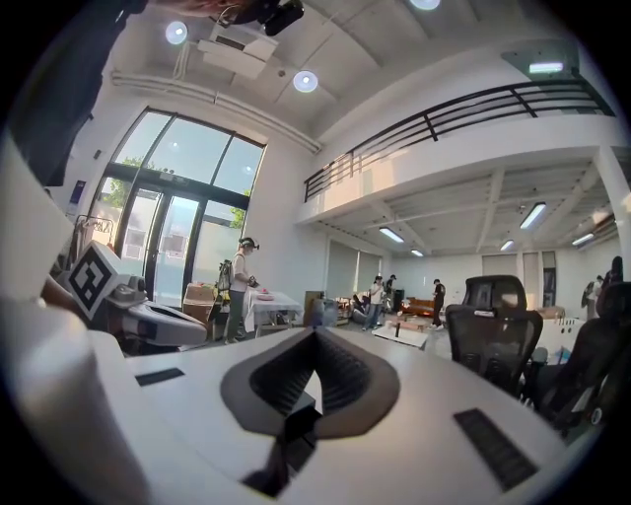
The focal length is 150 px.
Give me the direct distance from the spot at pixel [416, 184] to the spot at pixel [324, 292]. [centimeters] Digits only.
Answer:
358
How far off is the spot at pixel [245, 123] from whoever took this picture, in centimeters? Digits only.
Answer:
302
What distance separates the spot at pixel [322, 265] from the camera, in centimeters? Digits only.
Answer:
442
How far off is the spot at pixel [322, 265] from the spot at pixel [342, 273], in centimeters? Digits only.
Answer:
113
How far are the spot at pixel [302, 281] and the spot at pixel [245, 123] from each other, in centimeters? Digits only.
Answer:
462
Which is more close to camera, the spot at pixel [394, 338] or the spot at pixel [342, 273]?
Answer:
spot at pixel [394, 338]
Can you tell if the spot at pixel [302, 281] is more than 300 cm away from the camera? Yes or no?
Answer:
yes
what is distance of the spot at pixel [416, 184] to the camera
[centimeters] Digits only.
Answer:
170
